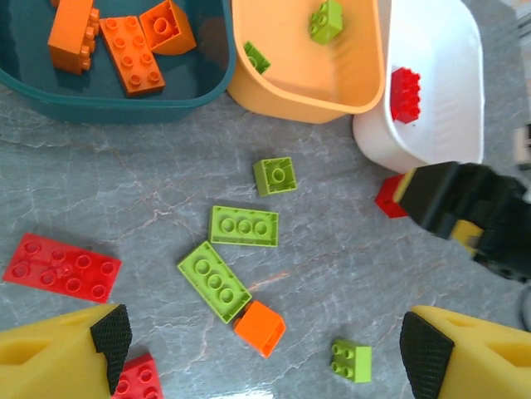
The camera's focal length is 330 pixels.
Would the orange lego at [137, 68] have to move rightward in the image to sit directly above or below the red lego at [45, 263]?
no
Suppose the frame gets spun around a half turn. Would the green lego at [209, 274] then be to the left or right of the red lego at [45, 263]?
left
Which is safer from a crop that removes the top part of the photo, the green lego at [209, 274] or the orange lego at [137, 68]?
the green lego
